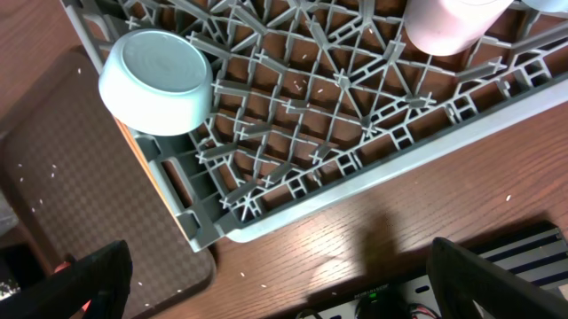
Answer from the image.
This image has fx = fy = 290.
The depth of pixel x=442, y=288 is 8.6 centimeters.
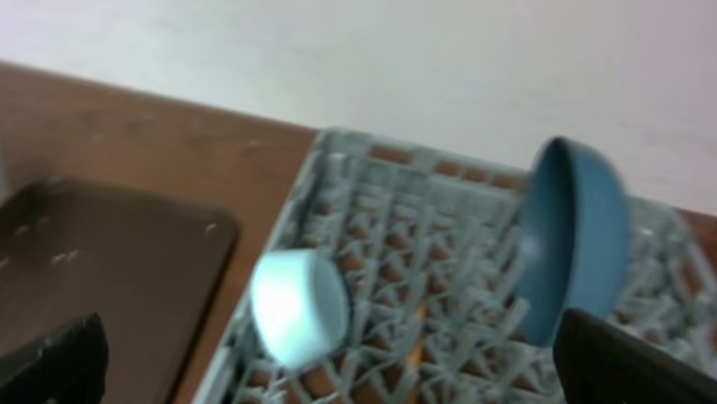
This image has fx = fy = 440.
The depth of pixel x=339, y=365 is 47.2 centimeters.
